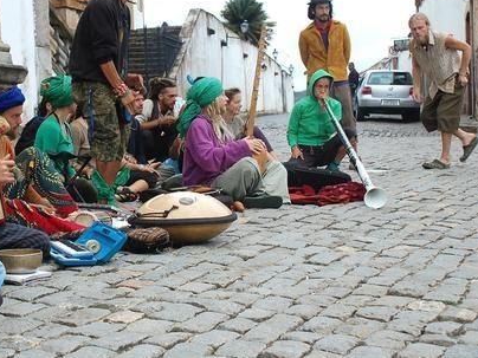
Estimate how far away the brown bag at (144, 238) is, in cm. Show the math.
Edge pixels: (124, 244), (170, 244)
Actual span ≈ 28.7 cm
Span in pixels = 170 - 124 = 46 px
Focal length ≈ 950 px
Depth = focal length × actual span / span in pixels = 950 × 28.7 / 46 = 592.7 cm
